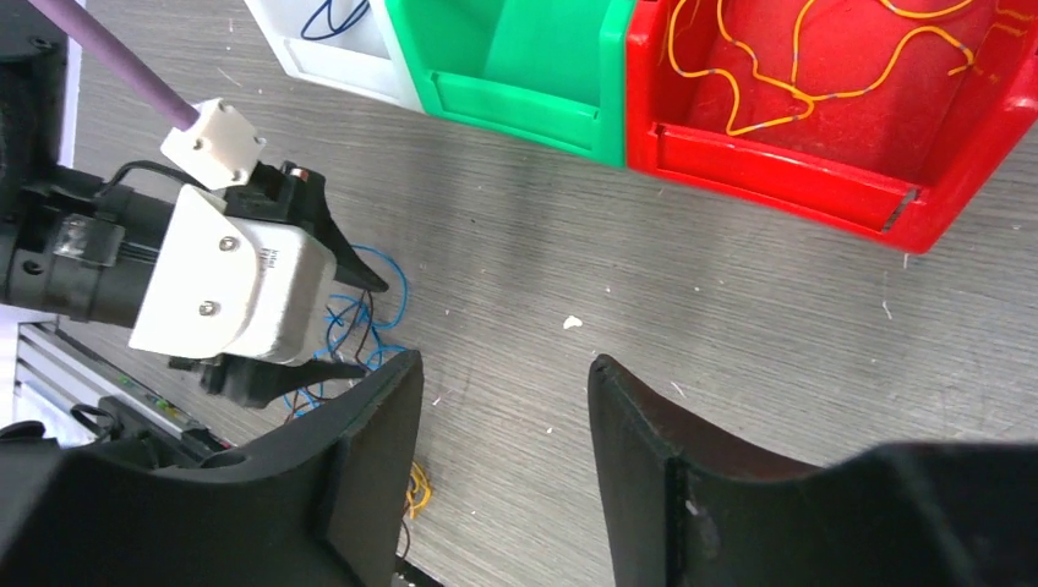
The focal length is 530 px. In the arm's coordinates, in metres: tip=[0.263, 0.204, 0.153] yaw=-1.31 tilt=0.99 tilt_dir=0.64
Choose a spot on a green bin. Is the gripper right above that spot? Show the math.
Green bin: at (517, 67)
Spot straight below the gripper: (639, 337)
Offset right in the image ≈ -0.066 m
Offset up in the image ≈ 0.150 m
Image right, in the arm's axes = (cos(yaw), sin(yaw)) = (cos(-1.31), sin(-1.31)) = (0.258, -0.966)
Image up, in the arm's axes = (-sin(yaw), cos(yaw)) = (0.966, 0.258)
Move = offset right × image right + offset up × image up = -0.066 × (0.258, -0.966) + 0.150 × (0.966, 0.258) = (0.128, 0.102) m
Goal = tip + move = (0.263, 0.204) + (0.128, 0.102) = (0.391, 0.306) m
Distance to move = √(0.128² + 0.102²) = 0.164 m
Lined up (within 0.02 m)? 0.164 ≥ 0.02, so no
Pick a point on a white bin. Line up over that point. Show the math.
White bin: at (351, 61)
Spot straight below the gripper: (639, 337)
Offset right in the image ≈ -0.151 m
Offset up in the image ≈ 0.156 m
Image right, in the arm's axes = (cos(yaw), sin(yaw)) = (cos(-1.31), sin(-1.31)) = (0.258, -0.966)
Image up, in the arm's axes = (-sin(yaw), cos(yaw)) = (0.966, 0.258)
Move = offset right × image right + offset up × image up = -0.151 × (0.258, -0.966) + 0.156 × (0.966, 0.258) = (0.112, 0.186) m
Goal = tip + move = (0.263, 0.204) + (0.112, 0.186) = (0.375, 0.390) m
Distance to move = √(0.112² + 0.186²) = 0.217 m
Lined up already (within 0.02 m)? 0.217 ≥ 0.02, so no
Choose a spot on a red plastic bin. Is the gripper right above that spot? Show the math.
Red plastic bin: at (891, 146)
Spot straight below the gripper: (639, 337)
Offset right in the image ≈ 0.108 m
Offset up in the image ≈ 0.081 m
Image right, in the arm's axes = (cos(yaw), sin(yaw)) = (cos(-1.31), sin(-1.31)) = (0.258, -0.966)
Image up, in the arm's axes = (-sin(yaw), cos(yaw)) = (0.966, 0.258)
Move = offset right × image right + offset up × image up = 0.108 × (0.258, -0.966) + 0.081 × (0.966, 0.258) = (0.106, -0.083) m
Goal = tip + move = (0.263, 0.204) + (0.106, -0.083) = (0.369, 0.121) m
Distance to move = √(0.106² + (-0.083)²) = 0.135 m
Lined up (within 0.02 m)? 0.135 ≥ 0.02, so no
